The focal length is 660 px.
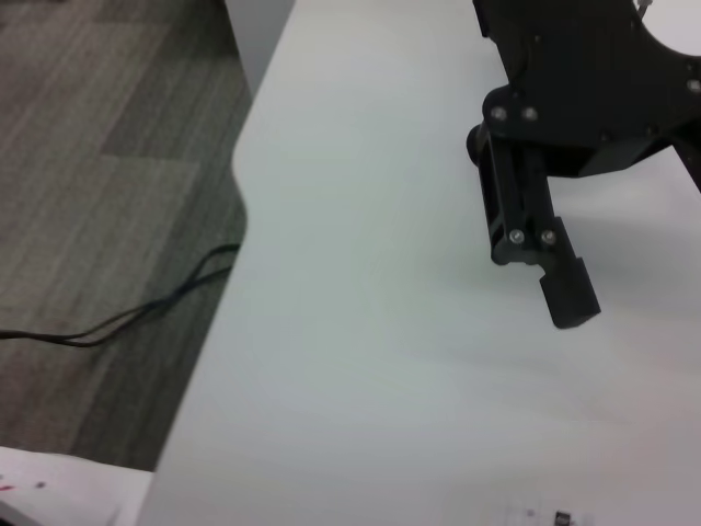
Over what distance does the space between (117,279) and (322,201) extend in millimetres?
1020

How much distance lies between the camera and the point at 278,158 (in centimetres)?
36.1

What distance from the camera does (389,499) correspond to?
247mm

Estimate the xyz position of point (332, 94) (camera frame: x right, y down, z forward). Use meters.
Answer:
(-0.015, -0.099, 0.388)

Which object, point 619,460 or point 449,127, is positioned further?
point 449,127

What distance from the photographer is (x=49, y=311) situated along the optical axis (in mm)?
1231

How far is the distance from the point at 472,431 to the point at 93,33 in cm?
179.8

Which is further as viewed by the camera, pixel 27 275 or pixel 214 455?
pixel 27 275

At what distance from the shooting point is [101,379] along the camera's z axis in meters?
1.132

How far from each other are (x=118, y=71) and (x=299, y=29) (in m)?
1.378

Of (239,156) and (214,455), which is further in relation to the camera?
(239,156)

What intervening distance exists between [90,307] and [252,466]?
42.07 inches

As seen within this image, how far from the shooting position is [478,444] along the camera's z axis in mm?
257

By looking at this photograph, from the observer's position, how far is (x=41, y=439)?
1078 mm

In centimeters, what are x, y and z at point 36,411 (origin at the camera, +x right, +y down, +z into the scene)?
(-53.1, 24.3, 110.8)

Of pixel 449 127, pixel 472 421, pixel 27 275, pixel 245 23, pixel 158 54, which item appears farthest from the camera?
pixel 158 54

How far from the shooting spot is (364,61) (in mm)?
404

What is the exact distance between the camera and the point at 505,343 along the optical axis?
0.282m

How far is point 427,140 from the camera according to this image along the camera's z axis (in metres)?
0.359

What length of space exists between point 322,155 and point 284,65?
0.085 m

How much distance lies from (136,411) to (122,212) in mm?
460

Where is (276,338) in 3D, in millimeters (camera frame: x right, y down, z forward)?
(-36, 32, 292)

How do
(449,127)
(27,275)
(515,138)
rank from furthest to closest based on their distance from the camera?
(27,275) → (449,127) → (515,138)
